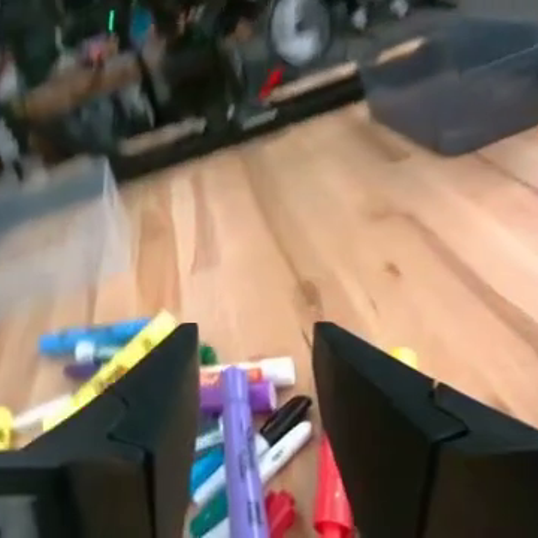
If the column index for the blue marker at [105, 335] were accidentally copied from the purple marker at [214, 395], would it be too large or too small, with columns numbered left to right?
=> too large
Suppose the blue marker at [105, 335] and the lavender Sharpie marker at [244, 484] swapped spots. In the image, which side of the blue marker at [105, 335] would the lavender Sharpie marker at [244, 484] then be on: left or right?
=> left
Does reaching the blue marker at [105, 335] with the camera take a longer move than reaching the lavender Sharpie marker at [244, 484]?
=> yes
A robot reported the blue marker at [105, 335] as the less distant object compared with the lavender Sharpie marker at [244, 484]. Was that report accurate?
=> no
